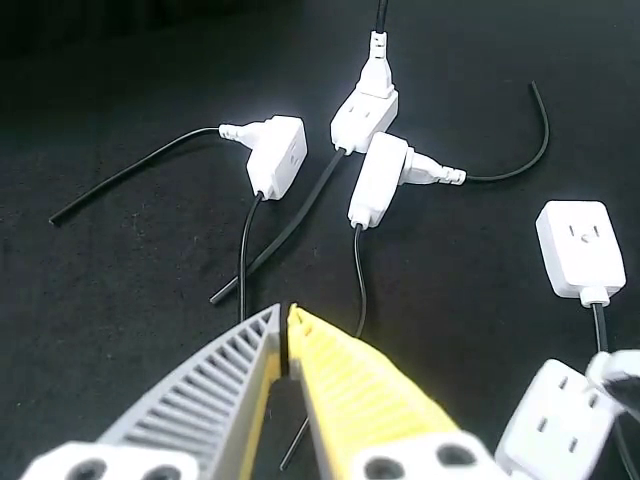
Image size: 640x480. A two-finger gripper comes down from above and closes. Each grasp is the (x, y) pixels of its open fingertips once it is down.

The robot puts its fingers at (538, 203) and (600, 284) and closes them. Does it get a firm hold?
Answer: No

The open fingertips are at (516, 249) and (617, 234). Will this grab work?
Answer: Yes

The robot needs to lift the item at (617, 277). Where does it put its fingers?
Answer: [[526, 279], [634, 281]]

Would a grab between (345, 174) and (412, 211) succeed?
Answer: Yes

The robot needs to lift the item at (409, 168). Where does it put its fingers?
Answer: [[338, 185], [406, 225]]

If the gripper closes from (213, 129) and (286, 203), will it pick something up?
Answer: Yes

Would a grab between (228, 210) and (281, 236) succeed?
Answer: Yes

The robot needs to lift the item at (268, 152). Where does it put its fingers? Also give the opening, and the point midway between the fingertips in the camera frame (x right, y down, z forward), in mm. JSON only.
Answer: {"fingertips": [[225, 189], [321, 180]], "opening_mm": 59, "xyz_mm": [-22, -31, 278]}

